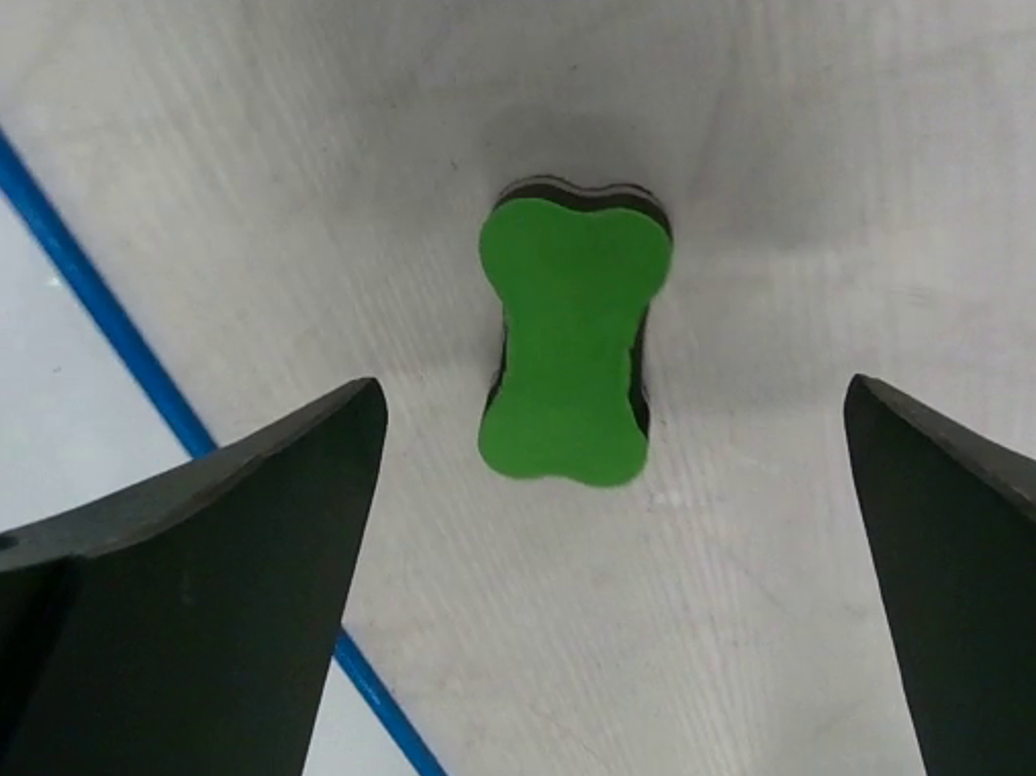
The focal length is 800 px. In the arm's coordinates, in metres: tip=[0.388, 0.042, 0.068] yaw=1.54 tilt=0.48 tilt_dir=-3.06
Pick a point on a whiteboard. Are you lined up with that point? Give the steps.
Whiteboard: pixel (25, 356)
Going straight down, the gripper lands at: (624, 316)
Offset right in the image: about -0.169 m
Offset up in the image: about -0.024 m
Image right, in the arm's axes = (cos(yaw), sin(yaw)) = (cos(1.54), sin(1.54)) = (0.031, 1.000)
Image up, in the arm's axes = (-sin(yaw), cos(yaw)) = (-1.000, 0.031)
Move = offset right * image right + offset up * image up = -0.169 * (0.031, 1.000) + (-0.024) * (-1.000, 0.031) = (0.019, -0.170) m
Goal = tip + move = (0.388, 0.042) + (0.019, -0.170) = (0.407, -0.128) m
Length of the move = sqrt(0.019^2 + (-0.170)^2) = 0.171 m
Lined up (within 0.02 m)? 0.171 >= 0.02, so no
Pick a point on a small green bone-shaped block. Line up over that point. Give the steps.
Small green bone-shaped block: pixel (571, 342)
Going straight down, the gripper lands at: (624, 316)
Offset right in the image: about -0.013 m
Offset up in the image: about -0.007 m
Image right, in the arm's axes = (cos(yaw), sin(yaw)) = (cos(1.54), sin(1.54)) = (0.031, 1.000)
Image up, in the arm's axes = (-sin(yaw), cos(yaw)) = (-1.000, 0.031)
Move = offset right * image right + offset up * image up = -0.013 * (0.031, 1.000) + (-0.007) * (-1.000, 0.031) = (0.007, -0.013) m
Goal = tip + move = (0.388, 0.042) + (0.007, -0.013) = (0.395, 0.029) m
Length of the move = sqrt(0.007^2 + (-0.013)^2) = 0.015 m
Already lined up (within 0.02 m)? 0.015 < 0.02, so yes
